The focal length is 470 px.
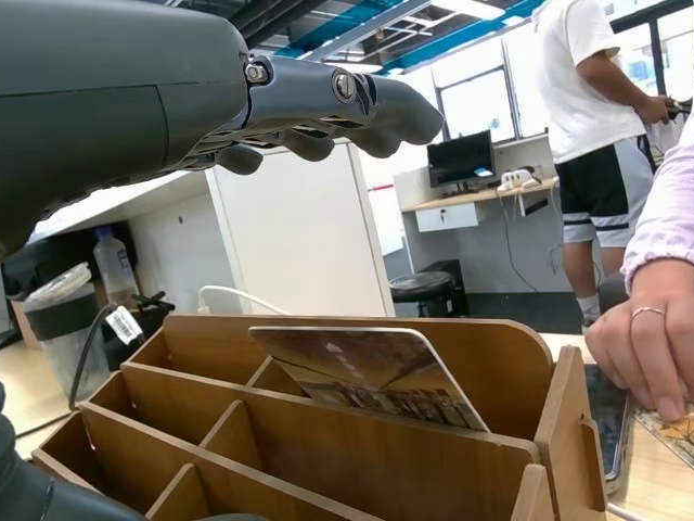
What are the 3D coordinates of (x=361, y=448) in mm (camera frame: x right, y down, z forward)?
(4, 53, 133)

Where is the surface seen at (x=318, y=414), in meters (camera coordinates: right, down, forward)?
(-0.009, 0.046, 0.139)

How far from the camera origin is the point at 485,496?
0.372ft

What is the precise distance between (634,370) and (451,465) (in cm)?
26.0

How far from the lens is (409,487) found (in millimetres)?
127

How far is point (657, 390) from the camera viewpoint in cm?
30.5

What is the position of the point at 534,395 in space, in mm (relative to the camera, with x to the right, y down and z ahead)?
(49, 36, 128)

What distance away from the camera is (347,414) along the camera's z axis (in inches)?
5.20

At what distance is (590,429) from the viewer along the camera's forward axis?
12.1 cm

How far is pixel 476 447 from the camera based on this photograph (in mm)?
110

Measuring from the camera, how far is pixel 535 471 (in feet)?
0.326

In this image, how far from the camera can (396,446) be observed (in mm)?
125

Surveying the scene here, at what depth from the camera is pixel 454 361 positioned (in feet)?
0.455
